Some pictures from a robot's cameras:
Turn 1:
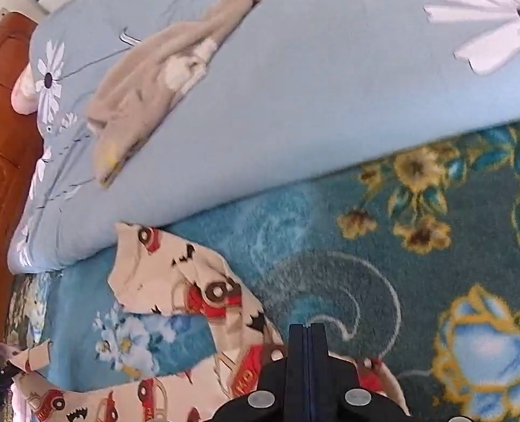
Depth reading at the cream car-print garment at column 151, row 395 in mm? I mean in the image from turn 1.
about 307 mm

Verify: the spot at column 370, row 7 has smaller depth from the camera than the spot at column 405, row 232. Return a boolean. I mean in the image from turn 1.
false

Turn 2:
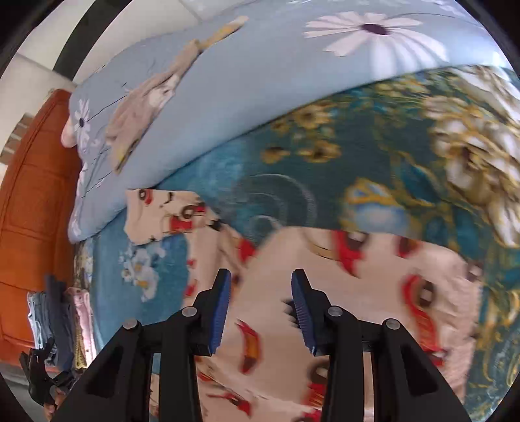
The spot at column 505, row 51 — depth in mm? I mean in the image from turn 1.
about 181 mm

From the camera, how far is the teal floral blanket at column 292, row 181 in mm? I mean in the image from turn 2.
about 208 mm

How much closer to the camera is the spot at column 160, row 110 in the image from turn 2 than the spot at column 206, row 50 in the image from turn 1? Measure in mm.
124 mm

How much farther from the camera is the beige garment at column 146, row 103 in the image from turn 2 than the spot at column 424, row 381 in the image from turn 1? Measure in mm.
193 mm

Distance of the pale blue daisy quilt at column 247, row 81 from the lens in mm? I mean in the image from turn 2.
about 232 mm

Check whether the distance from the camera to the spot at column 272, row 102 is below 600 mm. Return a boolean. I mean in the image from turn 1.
true

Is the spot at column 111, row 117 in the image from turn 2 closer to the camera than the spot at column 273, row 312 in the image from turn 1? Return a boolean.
false

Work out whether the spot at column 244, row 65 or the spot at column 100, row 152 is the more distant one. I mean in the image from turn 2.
the spot at column 100, row 152

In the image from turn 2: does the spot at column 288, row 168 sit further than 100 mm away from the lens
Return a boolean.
true

